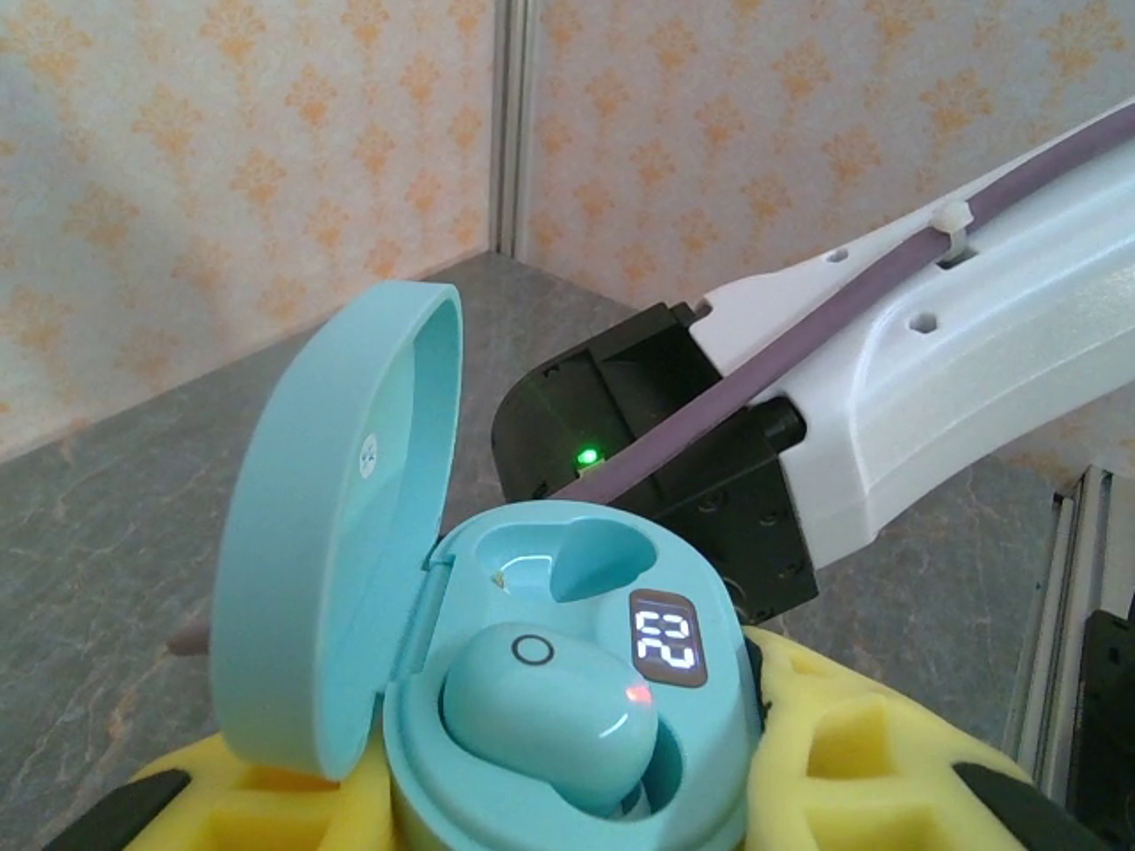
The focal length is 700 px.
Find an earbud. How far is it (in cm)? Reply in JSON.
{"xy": [538, 701], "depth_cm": 6.2}
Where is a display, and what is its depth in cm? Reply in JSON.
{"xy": [667, 655], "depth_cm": 7.8}
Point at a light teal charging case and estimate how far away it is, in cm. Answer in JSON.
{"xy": [293, 681], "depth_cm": 5.1}
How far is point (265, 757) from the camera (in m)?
0.056
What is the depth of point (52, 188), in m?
0.514
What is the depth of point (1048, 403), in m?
0.162
